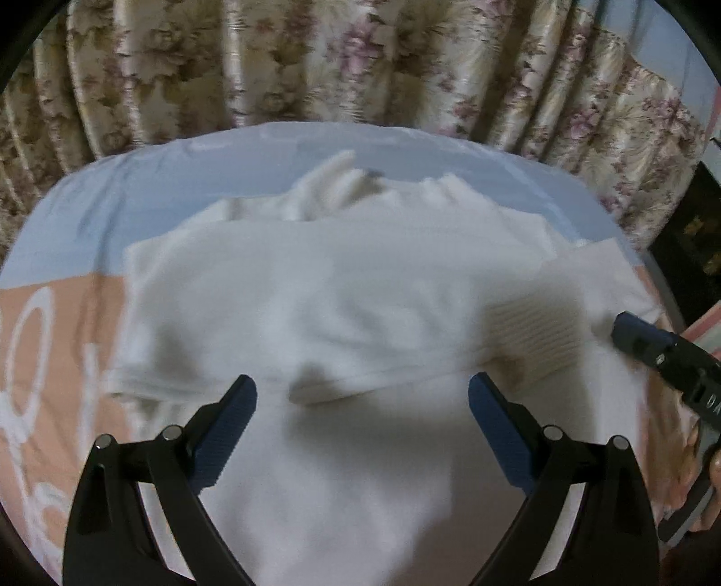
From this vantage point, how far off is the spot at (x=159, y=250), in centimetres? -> ~17.1 centimetres
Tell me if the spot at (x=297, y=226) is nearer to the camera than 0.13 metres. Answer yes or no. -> no
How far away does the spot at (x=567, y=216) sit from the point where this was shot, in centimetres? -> ~28.8 centimetres
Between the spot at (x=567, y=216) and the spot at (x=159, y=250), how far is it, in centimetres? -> ~45.7 centimetres
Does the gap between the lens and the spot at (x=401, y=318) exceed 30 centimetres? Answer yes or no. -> no
